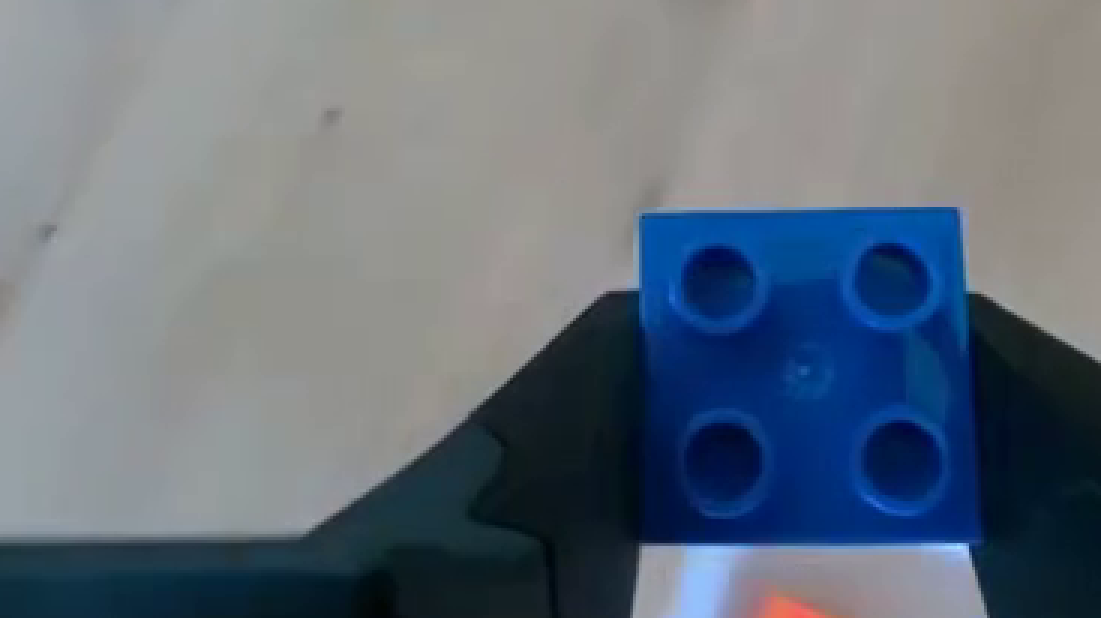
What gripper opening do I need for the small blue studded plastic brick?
3.1 cm
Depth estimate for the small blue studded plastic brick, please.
9.8 cm
